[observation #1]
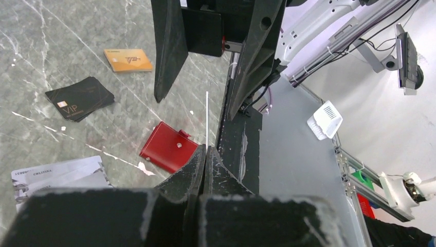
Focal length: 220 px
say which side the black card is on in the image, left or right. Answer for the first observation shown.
Left.
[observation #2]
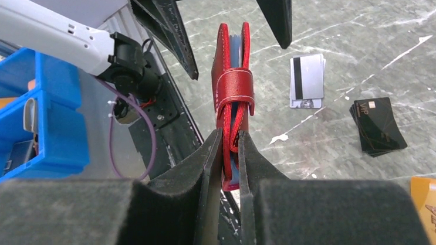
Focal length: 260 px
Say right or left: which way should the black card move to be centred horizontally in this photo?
Left.
